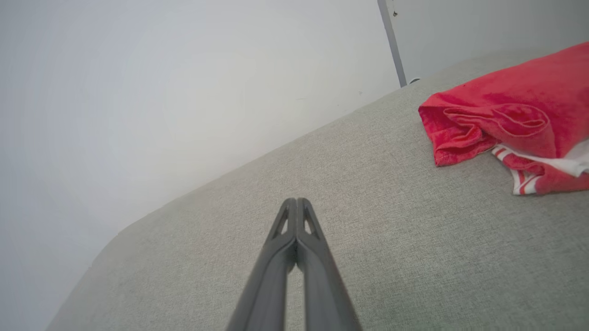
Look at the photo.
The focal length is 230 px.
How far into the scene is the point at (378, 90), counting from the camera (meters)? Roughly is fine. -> about 0.61 meters
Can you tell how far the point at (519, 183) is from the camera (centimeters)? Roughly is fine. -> about 18 centimeters
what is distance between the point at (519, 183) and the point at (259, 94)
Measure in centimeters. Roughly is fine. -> about 56 centimeters
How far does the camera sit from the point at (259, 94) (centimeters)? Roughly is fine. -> about 62 centimeters
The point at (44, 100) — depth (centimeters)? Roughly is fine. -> about 61 centimeters
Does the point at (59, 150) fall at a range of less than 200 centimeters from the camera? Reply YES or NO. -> YES
